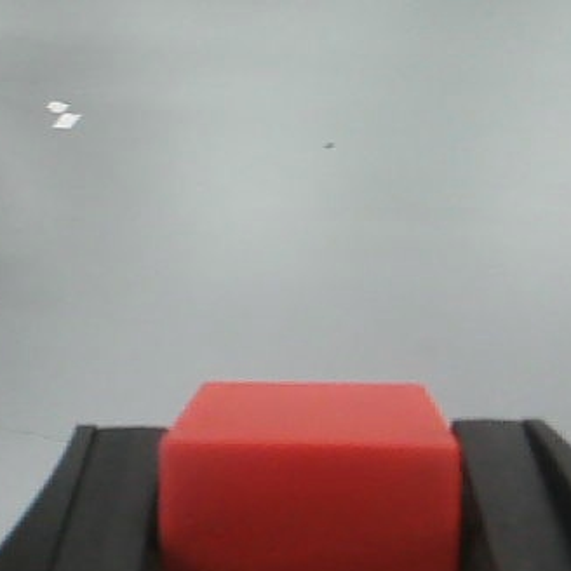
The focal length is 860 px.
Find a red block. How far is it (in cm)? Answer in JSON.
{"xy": [310, 495], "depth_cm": 9.9}
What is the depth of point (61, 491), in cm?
10.3
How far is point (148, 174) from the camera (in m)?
1.923
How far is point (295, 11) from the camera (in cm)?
242.3
